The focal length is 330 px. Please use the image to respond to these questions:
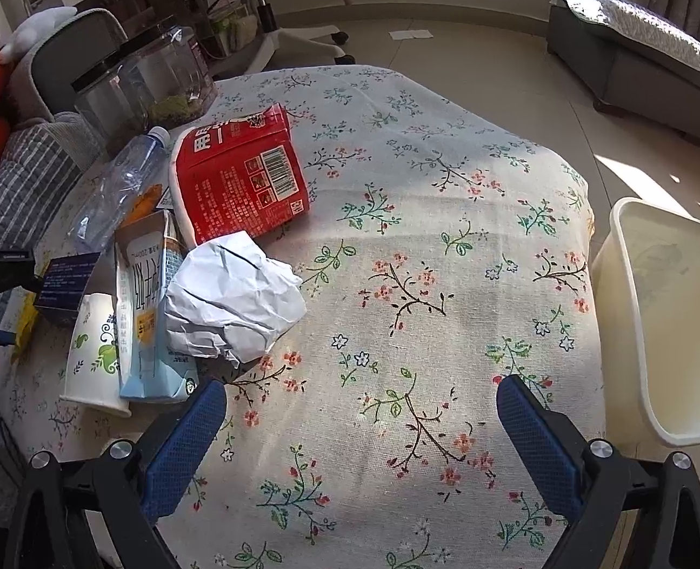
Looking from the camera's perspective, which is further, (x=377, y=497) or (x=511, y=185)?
(x=511, y=185)

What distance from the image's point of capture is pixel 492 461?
0.475 ft

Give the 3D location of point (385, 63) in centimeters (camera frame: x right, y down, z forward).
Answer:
(11.1, -74.6, 94.5)

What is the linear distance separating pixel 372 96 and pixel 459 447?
36.7 cm

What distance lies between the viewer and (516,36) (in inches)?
41.36

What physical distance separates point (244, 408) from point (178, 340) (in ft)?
0.198

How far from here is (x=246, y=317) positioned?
0.548 ft

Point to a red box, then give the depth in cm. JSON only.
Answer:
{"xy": [239, 177], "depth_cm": 19.6}

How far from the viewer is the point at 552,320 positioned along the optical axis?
174 mm

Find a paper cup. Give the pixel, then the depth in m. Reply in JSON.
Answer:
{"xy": [93, 356], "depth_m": 0.169}

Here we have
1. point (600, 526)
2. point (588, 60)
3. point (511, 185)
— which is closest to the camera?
point (600, 526)

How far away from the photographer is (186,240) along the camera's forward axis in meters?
0.195

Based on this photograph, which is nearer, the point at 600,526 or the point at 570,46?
the point at 600,526

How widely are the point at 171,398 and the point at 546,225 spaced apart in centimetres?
27.0

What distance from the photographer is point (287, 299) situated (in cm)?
18.2

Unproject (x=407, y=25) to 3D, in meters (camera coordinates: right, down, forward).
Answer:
(0.246, -1.181, 1.169)

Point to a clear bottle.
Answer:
(120, 188)

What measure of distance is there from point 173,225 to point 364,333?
0.141m

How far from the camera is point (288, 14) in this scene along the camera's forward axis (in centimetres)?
134.9

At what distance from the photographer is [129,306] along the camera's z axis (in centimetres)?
18.8

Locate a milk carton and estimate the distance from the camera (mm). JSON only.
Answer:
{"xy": [147, 312], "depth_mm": 181}

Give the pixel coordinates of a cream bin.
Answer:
(687,323)
